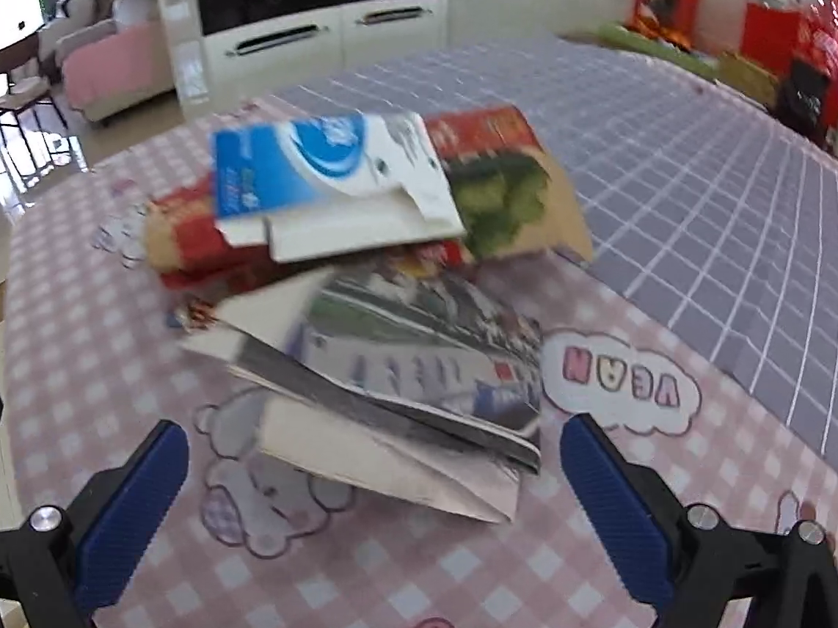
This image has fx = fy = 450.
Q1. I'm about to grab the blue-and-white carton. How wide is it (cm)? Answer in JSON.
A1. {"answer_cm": 12.1}

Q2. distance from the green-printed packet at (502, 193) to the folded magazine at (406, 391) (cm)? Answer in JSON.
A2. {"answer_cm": 12.5}

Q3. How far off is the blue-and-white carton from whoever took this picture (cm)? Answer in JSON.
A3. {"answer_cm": 22.5}

